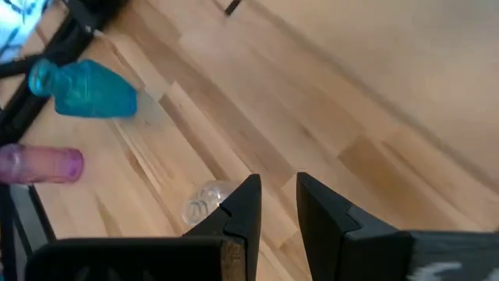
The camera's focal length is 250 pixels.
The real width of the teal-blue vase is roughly 7.7 cm.
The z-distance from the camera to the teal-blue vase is 33.9 cm.
